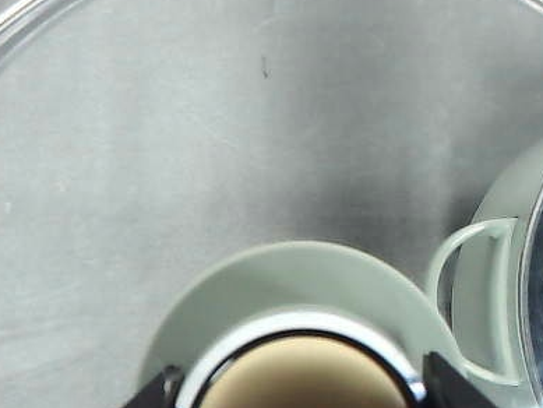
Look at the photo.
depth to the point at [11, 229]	43.0 centimetres.
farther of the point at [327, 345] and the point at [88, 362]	The point at [88, 362].
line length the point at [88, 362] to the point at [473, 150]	28.4 centimetres.
